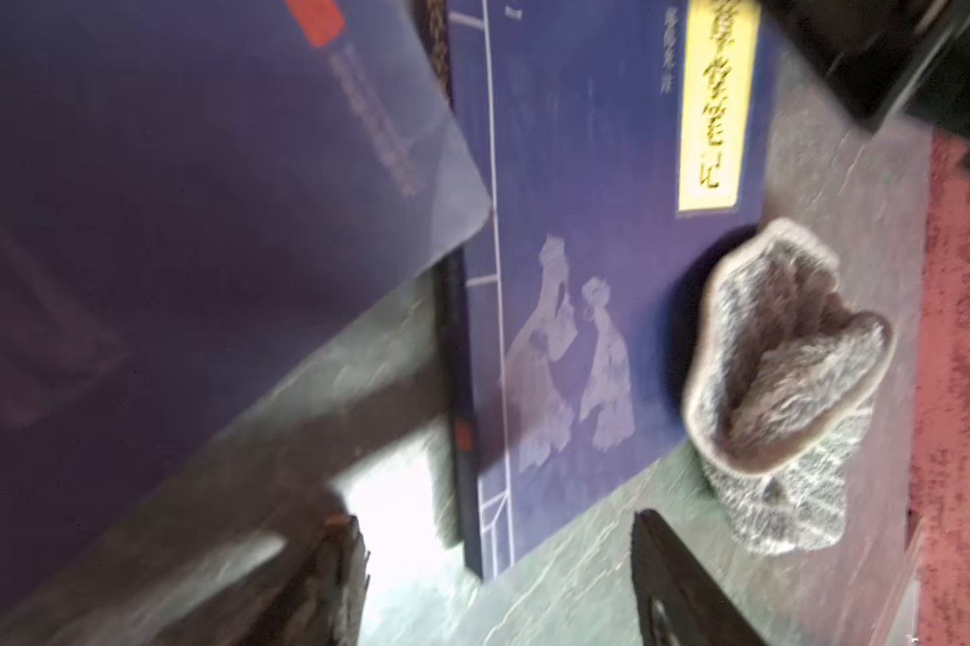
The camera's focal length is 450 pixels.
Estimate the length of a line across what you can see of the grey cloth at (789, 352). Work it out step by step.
Actual span ~ 12.0 cm
Edge pixels: (739, 537), (820, 241)
Span in pixels = sqrt((820 - 739)**2 + (537 - 241)**2) = 307 px
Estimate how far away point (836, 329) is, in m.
0.173
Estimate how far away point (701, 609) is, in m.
0.068
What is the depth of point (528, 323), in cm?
11.5
